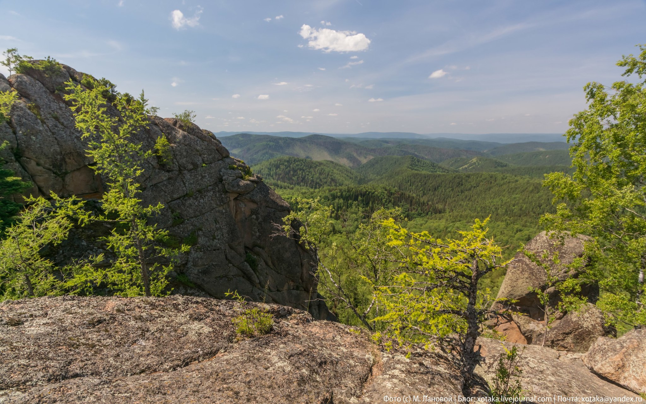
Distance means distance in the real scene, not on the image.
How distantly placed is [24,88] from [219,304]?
83.2 feet

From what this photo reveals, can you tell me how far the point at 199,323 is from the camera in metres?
7.20

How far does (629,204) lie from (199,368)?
20582 mm

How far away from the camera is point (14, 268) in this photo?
33.9ft

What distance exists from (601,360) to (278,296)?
25.0 m

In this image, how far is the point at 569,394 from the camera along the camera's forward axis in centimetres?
786

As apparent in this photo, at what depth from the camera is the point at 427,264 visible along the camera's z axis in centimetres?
613

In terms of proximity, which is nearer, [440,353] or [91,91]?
[440,353]

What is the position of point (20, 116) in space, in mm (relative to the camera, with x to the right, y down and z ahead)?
(-22010, -6195, 17141)

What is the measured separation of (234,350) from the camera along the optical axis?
256 inches

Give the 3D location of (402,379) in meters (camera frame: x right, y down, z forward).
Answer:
(2.09, 4.68, 6.20)

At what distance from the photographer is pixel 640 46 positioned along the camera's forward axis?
44.1ft

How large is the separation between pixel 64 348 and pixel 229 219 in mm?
20863

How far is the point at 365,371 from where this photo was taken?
6.56 meters

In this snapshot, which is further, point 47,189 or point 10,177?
point 47,189

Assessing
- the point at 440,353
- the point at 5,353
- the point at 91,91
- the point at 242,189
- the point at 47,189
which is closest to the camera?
the point at 5,353

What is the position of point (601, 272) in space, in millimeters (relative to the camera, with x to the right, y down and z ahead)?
(17900, 4513, 15125)

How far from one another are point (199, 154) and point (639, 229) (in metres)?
34.2

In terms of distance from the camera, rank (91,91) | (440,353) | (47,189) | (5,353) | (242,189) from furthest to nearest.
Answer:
(242,189)
(47,189)
(91,91)
(440,353)
(5,353)

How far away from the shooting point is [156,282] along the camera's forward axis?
46.5 ft

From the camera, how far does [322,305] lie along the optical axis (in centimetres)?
3186

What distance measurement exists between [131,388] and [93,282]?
14.9 meters

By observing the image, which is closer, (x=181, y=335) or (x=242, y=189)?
(x=181, y=335)
